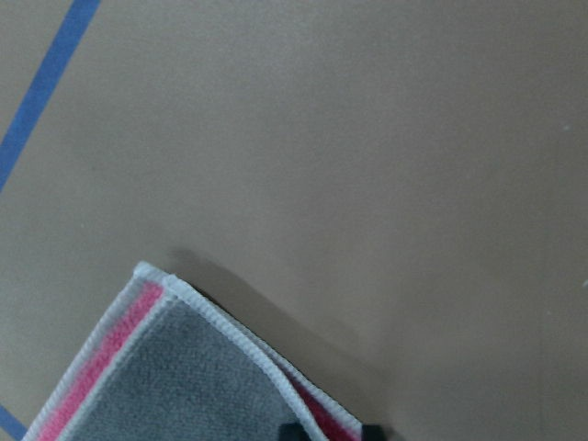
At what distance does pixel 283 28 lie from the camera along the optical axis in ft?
0.484

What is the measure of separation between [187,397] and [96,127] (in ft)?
0.376

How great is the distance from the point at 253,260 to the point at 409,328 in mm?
63

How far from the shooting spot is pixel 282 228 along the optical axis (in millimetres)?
158

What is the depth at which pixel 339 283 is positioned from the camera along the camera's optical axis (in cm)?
15.7

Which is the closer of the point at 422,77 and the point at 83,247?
the point at 422,77

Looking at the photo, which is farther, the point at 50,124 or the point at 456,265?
the point at 50,124

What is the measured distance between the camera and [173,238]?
169 mm

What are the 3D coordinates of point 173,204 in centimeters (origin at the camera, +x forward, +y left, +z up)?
(16.6, 4.8, 0.6)

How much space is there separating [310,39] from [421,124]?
4.8 centimetres

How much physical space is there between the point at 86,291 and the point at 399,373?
13.2cm

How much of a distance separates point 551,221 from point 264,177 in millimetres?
99

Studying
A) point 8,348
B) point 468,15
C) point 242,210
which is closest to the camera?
point 468,15

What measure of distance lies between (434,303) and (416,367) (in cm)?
2.5

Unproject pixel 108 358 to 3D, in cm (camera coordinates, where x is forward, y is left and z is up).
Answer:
(17.8, 7.8, -5.9)

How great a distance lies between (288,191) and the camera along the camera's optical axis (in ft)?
0.511

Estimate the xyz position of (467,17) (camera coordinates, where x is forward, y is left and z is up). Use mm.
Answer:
(135, -55, 64)

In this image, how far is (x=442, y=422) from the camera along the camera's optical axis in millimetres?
157

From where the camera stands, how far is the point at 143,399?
175mm

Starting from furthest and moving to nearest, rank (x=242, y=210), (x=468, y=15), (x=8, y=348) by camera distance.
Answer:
(x=8, y=348)
(x=242, y=210)
(x=468, y=15)

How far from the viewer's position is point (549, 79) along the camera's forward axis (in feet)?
0.435

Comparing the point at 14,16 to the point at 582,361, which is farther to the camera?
the point at 14,16

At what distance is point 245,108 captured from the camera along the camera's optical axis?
0.508 ft
